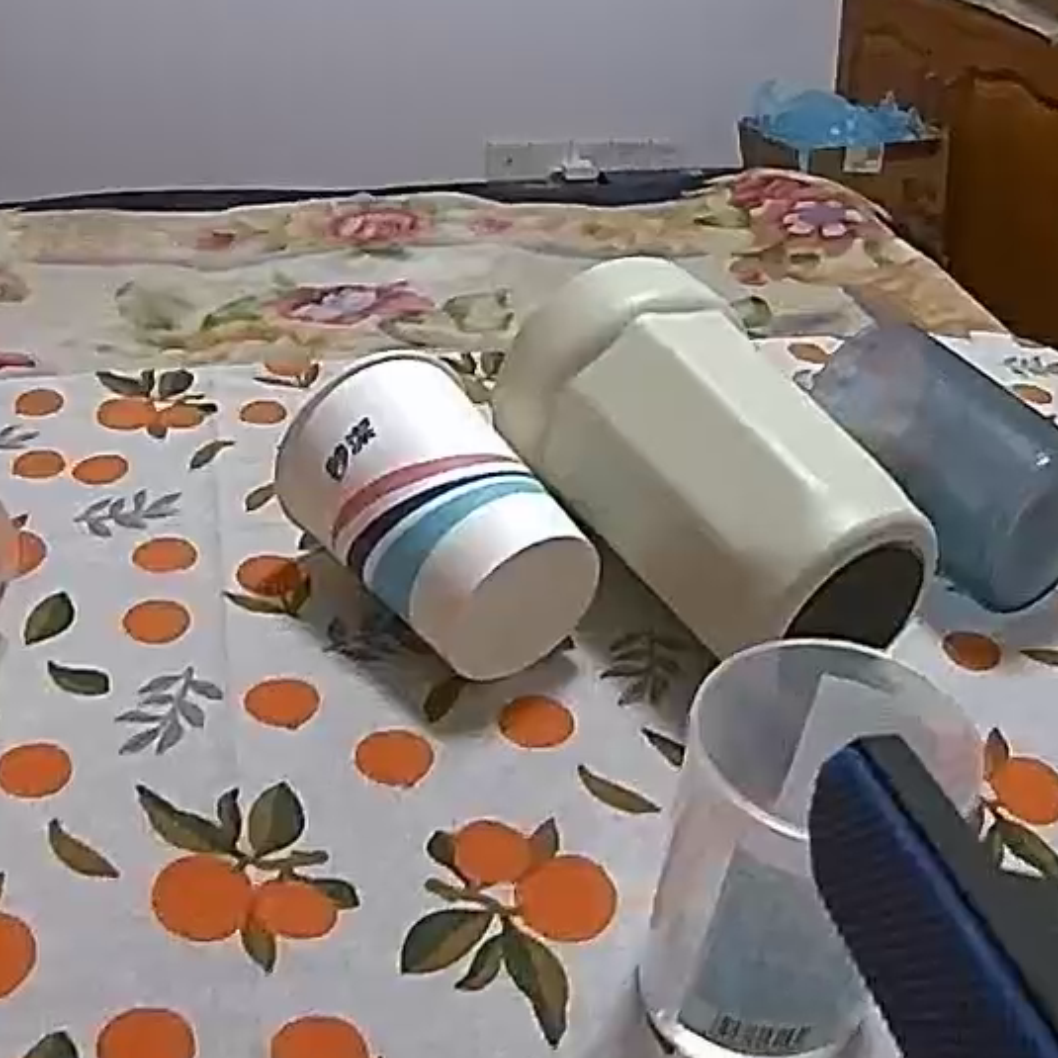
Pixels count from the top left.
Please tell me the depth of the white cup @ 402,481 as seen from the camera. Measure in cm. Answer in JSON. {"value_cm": 34.0}
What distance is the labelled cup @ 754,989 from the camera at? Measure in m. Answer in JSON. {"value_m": 0.209}
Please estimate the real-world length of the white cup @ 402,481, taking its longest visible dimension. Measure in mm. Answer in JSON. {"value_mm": 102}
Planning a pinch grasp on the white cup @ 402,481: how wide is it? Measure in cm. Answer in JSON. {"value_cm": 5.6}
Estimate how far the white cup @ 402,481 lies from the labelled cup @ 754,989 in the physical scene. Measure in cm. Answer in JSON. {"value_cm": 17.3}
